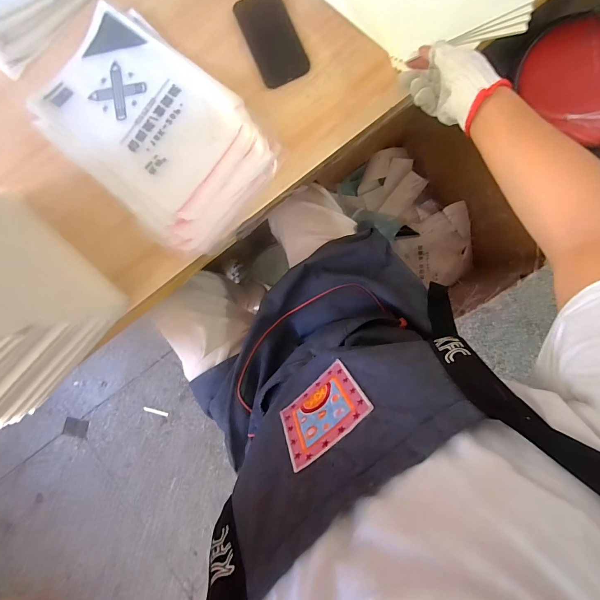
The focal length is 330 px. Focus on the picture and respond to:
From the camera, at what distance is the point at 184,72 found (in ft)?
1.605

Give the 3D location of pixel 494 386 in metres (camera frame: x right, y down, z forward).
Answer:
(0.133, 0.058, 0.226)

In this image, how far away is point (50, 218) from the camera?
1.662ft

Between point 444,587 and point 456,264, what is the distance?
1.111 m

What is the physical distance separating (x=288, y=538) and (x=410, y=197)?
112.7cm

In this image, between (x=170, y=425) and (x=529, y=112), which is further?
(x=170, y=425)

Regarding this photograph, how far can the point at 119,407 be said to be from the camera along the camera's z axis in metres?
1.358

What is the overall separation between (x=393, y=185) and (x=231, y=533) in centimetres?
113.5

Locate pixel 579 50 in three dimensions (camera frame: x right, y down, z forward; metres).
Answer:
(0.613, -0.548, 0.678)

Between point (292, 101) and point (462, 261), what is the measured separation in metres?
0.856

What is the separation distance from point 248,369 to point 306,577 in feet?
1.171

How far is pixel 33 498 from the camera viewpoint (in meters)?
1.340

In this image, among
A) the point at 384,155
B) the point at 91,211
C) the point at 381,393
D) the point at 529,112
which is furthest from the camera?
the point at 384,155

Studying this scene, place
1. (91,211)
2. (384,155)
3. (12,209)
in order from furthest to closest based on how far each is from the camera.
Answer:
(384,155), (91,211), (12,209)

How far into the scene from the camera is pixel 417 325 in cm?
48.6

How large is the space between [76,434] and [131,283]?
1.204 metres

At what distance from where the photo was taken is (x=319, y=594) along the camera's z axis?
0.632 feet

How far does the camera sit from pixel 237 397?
0.531m

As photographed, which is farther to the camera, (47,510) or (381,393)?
(47,510)

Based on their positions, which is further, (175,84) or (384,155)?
(384,155)

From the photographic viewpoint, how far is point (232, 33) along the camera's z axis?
0.486 metres

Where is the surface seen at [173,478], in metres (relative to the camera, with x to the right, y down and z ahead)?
(-0.493, 0.691, 1.344)

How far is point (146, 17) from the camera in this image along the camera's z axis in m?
0.485
